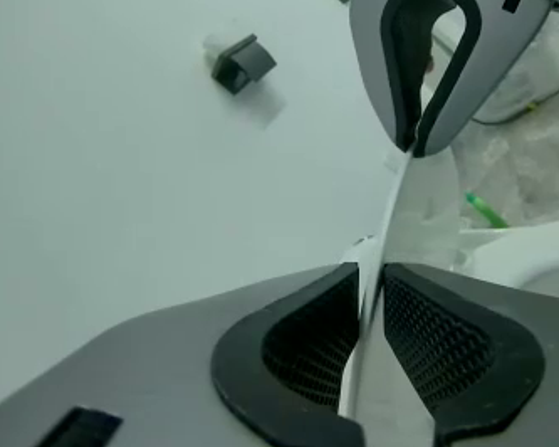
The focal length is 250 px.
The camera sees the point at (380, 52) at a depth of 10 cm.
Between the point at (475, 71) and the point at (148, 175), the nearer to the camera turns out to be the point at (475, 71).
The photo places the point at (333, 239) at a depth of 80 cm.
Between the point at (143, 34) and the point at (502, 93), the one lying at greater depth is the point at (502, 93).
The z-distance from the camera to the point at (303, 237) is 76 cm.
